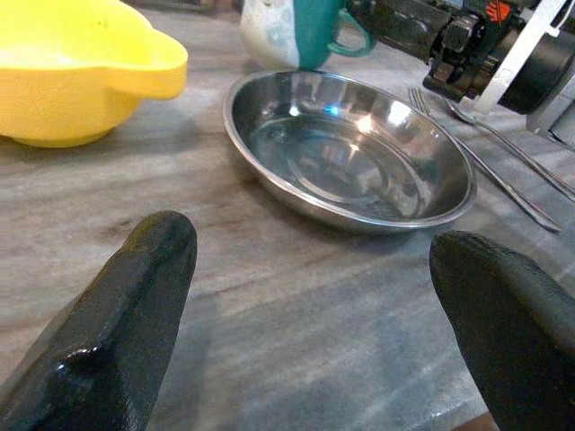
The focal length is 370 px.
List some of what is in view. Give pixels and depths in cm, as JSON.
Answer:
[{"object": "plate", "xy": [350, 148], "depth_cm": 26.2}, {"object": "fork", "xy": [510, 189], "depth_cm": 29.0}]

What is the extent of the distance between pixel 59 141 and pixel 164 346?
0.151 meters

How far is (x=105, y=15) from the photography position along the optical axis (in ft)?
0.695

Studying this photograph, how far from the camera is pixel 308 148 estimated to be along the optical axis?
0.249 metres

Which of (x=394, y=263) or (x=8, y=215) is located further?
(x=394, y=263)

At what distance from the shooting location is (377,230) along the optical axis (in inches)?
7.37

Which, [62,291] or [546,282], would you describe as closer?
[546,282]

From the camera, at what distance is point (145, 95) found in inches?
7.04

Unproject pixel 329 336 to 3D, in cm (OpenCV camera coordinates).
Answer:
(1.7, 5.4, 16.1)

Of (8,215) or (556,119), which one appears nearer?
(8,215)

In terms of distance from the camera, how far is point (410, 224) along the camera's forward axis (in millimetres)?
180

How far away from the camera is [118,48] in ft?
0.692

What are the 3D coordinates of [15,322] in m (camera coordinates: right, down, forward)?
(-0.100, 0.040, 0.133)

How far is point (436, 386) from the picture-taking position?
15.7 cm

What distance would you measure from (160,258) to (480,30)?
0.218m

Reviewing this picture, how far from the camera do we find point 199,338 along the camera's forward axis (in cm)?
14.5

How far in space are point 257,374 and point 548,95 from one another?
217 millimetres

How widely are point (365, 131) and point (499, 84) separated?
9.3 centimetres
